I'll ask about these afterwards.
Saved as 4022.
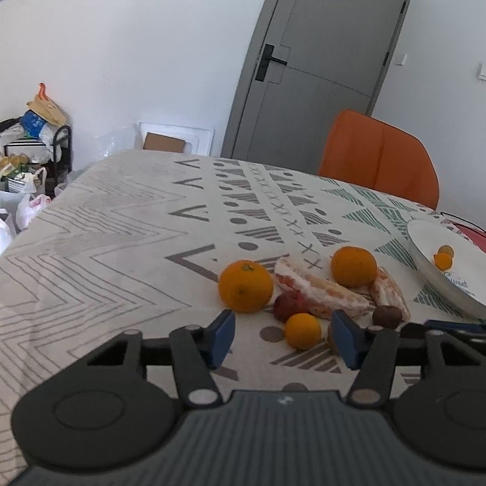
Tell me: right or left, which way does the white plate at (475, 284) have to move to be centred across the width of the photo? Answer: left
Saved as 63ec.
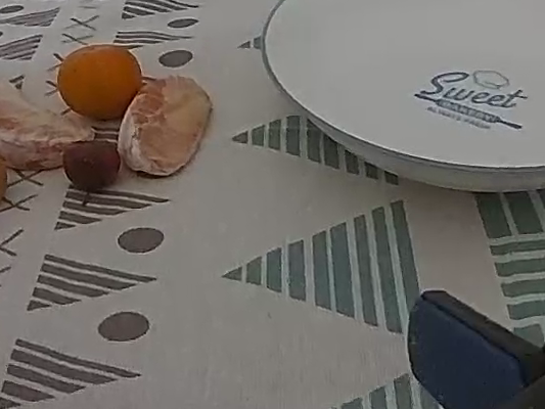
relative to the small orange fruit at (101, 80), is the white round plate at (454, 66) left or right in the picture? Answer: right
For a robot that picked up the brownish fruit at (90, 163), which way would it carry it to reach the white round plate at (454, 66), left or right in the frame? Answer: right
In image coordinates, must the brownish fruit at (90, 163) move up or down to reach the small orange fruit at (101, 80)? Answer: up
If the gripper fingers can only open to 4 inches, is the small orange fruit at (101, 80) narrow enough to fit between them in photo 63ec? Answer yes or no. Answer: Yes
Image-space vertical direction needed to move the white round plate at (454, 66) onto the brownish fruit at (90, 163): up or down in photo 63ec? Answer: down
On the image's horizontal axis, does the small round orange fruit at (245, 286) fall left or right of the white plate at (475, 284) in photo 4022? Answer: left
